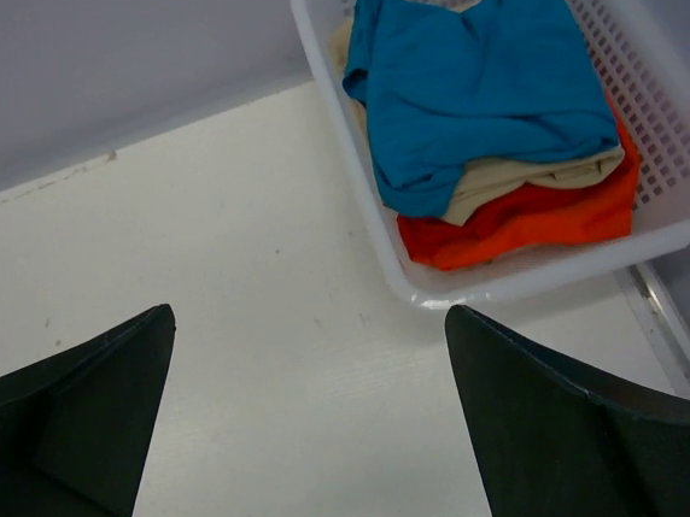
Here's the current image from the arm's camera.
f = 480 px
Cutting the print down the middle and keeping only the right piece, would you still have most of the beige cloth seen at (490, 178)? yes
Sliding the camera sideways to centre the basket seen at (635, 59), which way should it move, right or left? right
